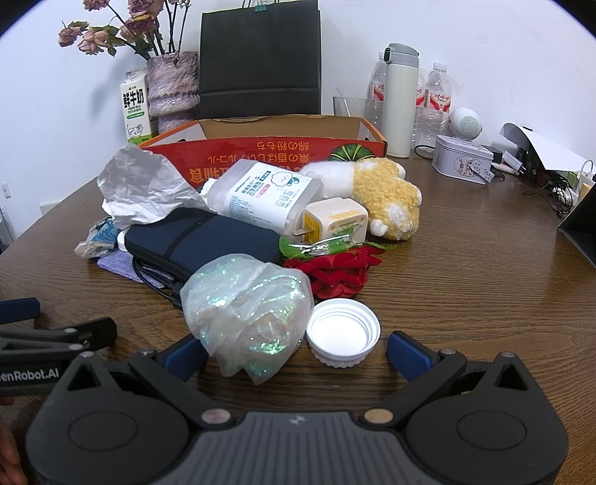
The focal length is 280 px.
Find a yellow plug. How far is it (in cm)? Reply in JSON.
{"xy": [335, 220], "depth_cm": 19.2}
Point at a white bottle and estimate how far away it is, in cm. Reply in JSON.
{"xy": [261, 198], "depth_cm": 20.8}
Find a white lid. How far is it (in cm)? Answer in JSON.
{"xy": [343, 336], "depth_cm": 14.1}
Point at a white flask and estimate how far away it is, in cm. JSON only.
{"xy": [400, 101], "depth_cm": 41.4}
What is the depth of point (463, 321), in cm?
16.6
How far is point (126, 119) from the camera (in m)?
0.509
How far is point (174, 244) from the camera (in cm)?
18.3
